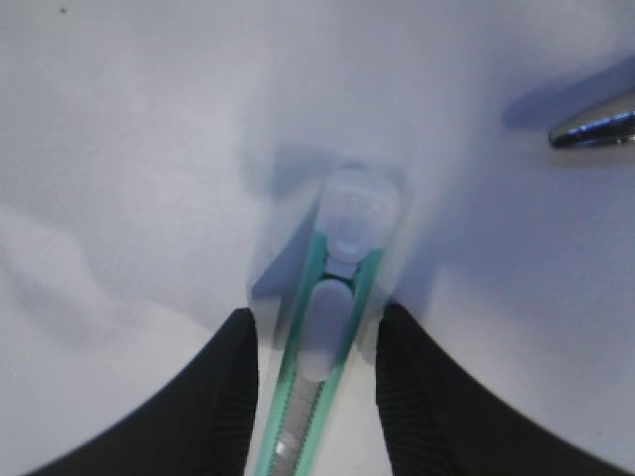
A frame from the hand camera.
left/right shift for the knife @ (332,297) = right by 0.004 metres
the knife @ (332,297) offset above or below gripper aim (wrist camera) = up by 0.014 metres
